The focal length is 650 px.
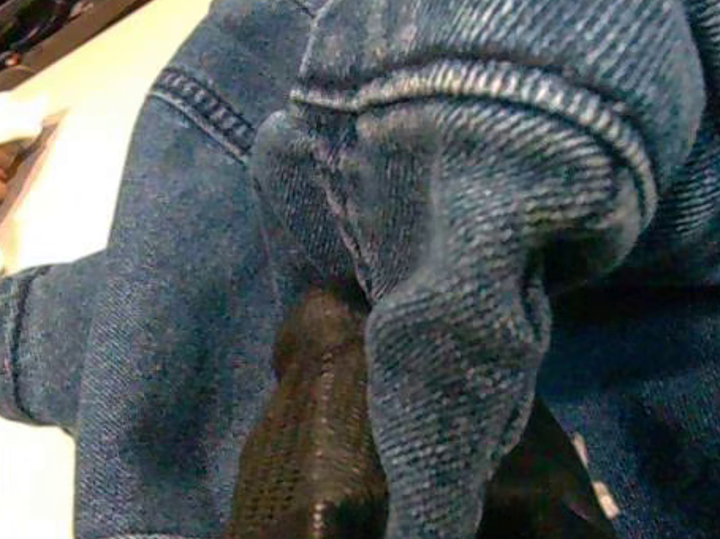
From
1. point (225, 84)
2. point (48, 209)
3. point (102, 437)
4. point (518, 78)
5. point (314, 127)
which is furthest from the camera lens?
point (48, 209)

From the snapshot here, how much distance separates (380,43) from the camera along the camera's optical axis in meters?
0.064

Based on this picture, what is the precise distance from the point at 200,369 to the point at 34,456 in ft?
0.534

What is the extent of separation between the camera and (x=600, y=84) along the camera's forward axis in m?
0.054

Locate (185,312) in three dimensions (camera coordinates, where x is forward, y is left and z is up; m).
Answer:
(0.115, 0.031, -0.008)

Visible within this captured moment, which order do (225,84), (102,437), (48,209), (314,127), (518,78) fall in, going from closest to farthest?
(518,78), (314,127), (102,437), (225,84), (48,209)

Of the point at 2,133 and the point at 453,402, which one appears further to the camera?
the point at 2,133

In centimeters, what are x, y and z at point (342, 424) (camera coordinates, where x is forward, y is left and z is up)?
(6.1, 0.2, -1.5)

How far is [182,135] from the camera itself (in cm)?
13.8

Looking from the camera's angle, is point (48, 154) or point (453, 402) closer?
point (453, 402)

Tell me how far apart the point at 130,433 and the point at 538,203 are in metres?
0.076

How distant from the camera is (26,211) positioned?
0.397 m

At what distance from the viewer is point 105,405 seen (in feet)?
0.339

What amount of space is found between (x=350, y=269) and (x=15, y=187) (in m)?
0.422

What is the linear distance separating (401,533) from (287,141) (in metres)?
0.052

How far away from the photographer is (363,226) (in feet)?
0.234

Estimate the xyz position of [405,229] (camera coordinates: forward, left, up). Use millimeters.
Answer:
(64, -4, 4)

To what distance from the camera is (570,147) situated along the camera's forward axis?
0.177 ft

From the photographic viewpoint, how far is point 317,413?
2.44 inches

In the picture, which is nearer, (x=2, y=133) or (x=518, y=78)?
(x=518, y=78)

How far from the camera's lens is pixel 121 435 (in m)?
0.100

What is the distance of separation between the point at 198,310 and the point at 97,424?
0.085 ft
